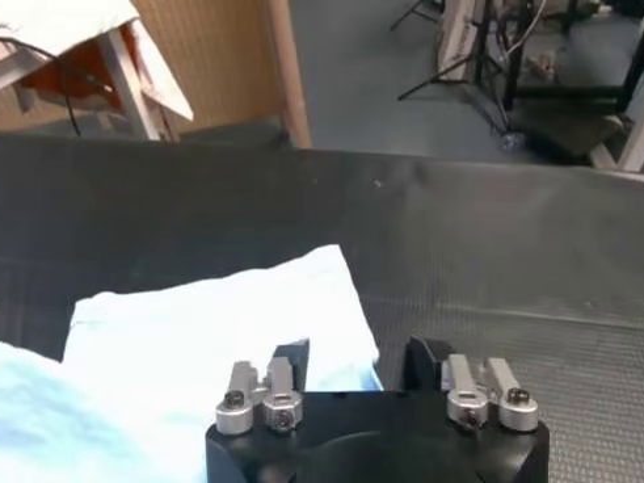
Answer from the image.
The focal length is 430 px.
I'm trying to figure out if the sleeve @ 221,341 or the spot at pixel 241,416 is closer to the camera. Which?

Going with the spot at pixel 241,416.

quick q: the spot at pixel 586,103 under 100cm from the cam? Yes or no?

no

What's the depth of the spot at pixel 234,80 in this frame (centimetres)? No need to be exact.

Its depth is about 177cm.

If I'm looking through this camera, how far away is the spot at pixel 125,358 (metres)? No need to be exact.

Close to 0.24m.

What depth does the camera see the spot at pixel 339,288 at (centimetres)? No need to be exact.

That's 26cm.

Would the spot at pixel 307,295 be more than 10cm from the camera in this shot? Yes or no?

yes

